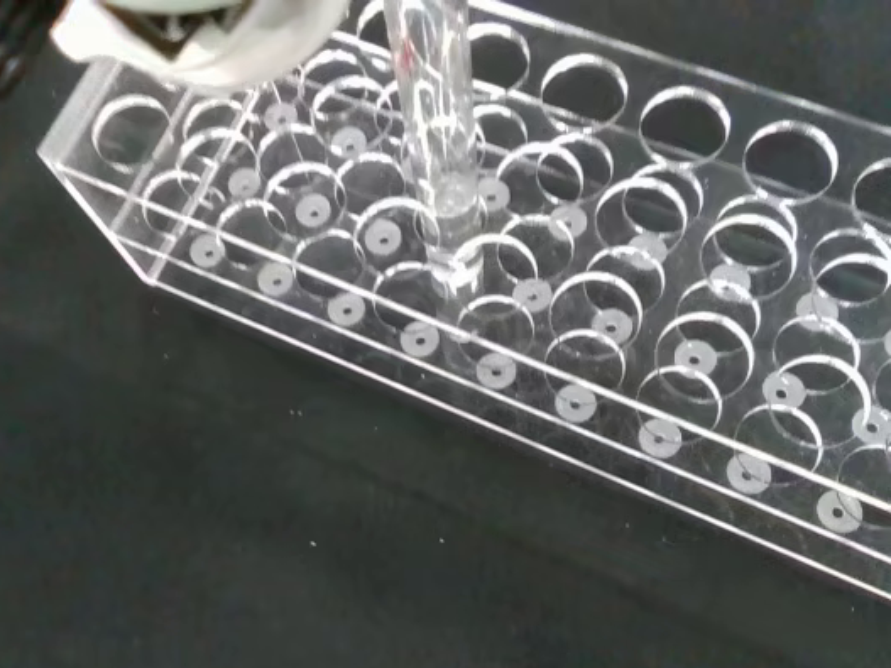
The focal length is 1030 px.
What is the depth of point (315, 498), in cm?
29.0
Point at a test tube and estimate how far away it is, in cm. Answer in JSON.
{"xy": [426, 29], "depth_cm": 19.9}
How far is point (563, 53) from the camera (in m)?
0.245
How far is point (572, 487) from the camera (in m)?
0.281
